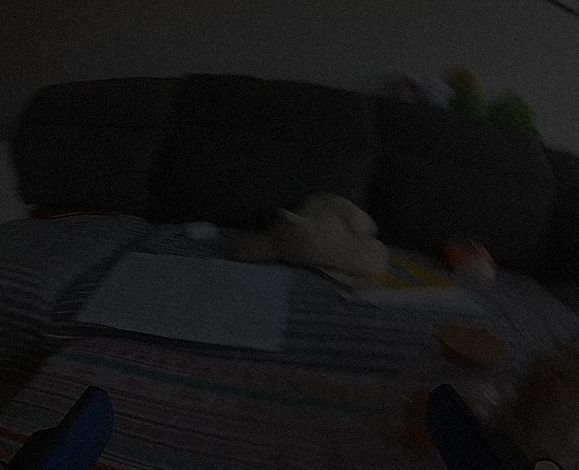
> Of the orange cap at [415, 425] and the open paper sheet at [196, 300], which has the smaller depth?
orange cap
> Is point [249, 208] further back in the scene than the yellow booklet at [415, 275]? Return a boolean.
true
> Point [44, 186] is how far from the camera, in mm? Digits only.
941
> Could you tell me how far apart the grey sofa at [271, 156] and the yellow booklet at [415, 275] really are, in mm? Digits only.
466
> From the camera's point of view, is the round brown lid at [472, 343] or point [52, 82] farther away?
point [52, 82]
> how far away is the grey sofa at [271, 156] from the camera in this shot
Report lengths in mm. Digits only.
971
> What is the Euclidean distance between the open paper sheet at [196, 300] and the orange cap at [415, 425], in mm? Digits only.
341
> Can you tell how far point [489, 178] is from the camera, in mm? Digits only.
963
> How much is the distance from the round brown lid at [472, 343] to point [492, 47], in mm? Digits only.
1180
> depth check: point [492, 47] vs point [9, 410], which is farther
point [492, 47]
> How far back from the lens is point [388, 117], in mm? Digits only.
1047
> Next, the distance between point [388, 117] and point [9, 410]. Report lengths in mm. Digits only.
1078
